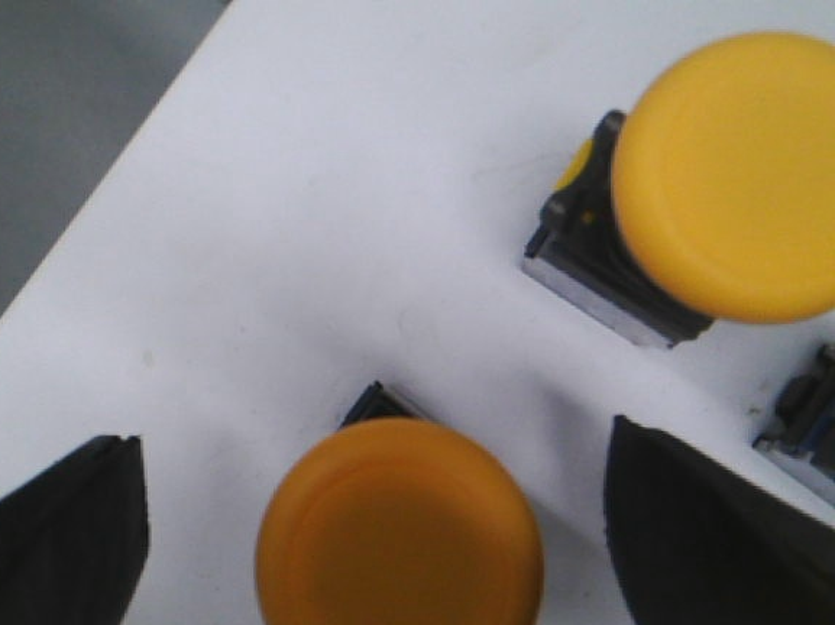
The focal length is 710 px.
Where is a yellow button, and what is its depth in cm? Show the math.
Location: (724, 159)
Edges: (723, 41), (723, 317)
Size in pixels = 317 - 41 = 276 px
Actual size ~ 3.7 cm
Distance = focal length * actual size / size in pixels = 710 * 3.7 / 276 = 9.5 cm
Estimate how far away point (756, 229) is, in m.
0.093
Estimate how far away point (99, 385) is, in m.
0.173
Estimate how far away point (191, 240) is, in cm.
17.4
